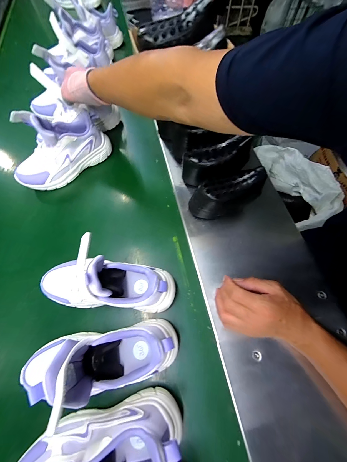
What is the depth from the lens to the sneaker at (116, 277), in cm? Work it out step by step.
Edges: (40, 281), (176, 290)
Actual size parallel to the image plane ≈ 23.6 cm
Apparent size = √((176 - 40)² + (290 - 281)²) = 136 px
Focal length ≈ 180 px
Depth = focal length × actual size / apparent size = 180 × 23.6 / 136 = 31.2 cm
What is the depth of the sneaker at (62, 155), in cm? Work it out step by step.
Edges: (14, 177), (110, 142)
Actual size parallel to the image plane ≈ 24.8 cm
Apparent size = √((110 - 14)² + (177 - 142)²) = 102 px
Depth = focal length × actual size / apparent size = 180 × 24.8 / 102 = 43.8 cm
